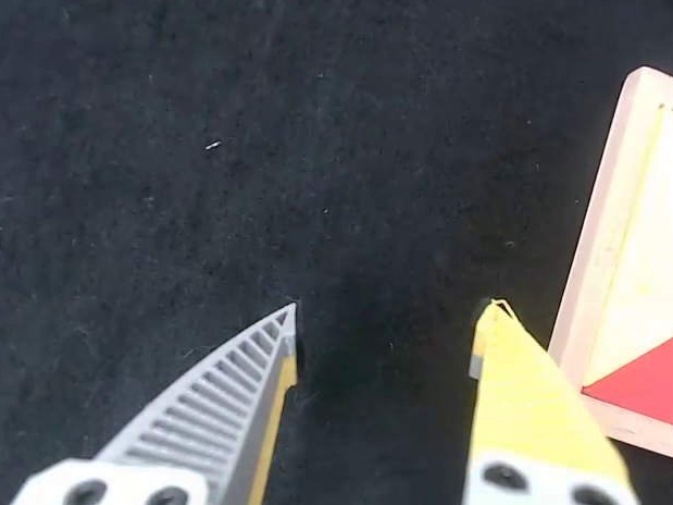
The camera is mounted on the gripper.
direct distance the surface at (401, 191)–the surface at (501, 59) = 2.2 inches.
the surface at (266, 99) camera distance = 6.0 inches.
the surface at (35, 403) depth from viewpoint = 5.5 inches.
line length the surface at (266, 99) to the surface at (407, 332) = 3.3 inches.
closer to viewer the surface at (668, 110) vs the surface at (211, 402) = The surface at (211, 402).
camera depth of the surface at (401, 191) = 6.2 inches.
